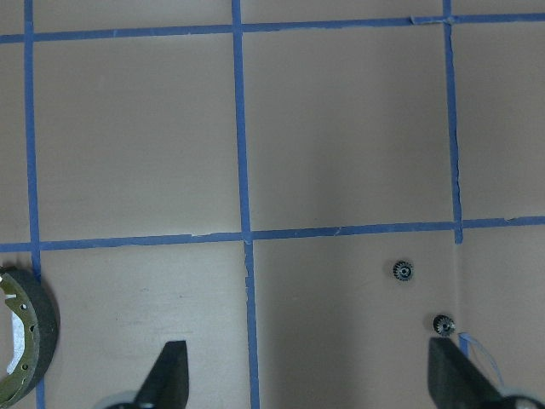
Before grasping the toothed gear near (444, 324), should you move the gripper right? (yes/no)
yes
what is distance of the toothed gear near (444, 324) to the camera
17.6 inches
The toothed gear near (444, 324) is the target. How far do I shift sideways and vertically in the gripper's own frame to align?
right by 7.0 inches; down by 4.2 inches
